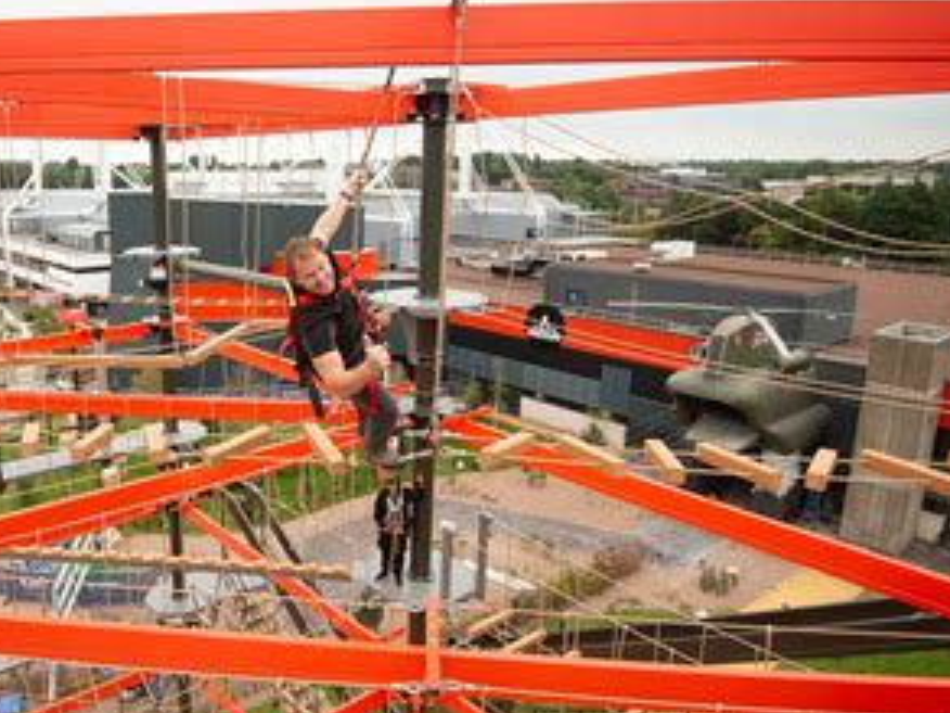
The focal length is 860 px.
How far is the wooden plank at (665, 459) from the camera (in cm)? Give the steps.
Endpoints: (644, 440), (684, 483)
True span ≈ 24.7 cm
Span in pixels = sqrt((684 - 644)^2 + (483 - 440)^2) = 59 px
Depth = focal length * true span / span in pixels = 860 * 24.7 / 59 = 360.0 cm
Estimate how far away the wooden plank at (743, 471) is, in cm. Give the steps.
Endpoints: (696, 444), (787, 489)
True span ≈ 41.8 cm
Span in pixels = sqrt((787 - 696)^2 + (489 - 444)^2) = 102 px
Depth = focal length * true span / span in pixels = 860 * 41.8 / 102 = 352.4 cm
